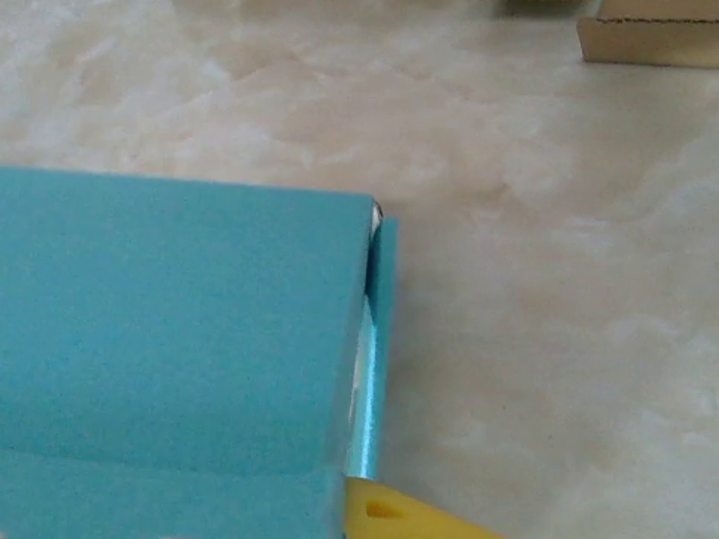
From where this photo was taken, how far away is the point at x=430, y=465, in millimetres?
About 158 mm.
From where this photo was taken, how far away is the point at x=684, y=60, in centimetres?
About 22 cm.
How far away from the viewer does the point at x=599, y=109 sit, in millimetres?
About 220 mm.
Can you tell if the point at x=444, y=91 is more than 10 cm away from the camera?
Yep.
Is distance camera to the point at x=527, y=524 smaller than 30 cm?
Yep.
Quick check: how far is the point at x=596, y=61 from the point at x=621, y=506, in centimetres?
About 17 cm.
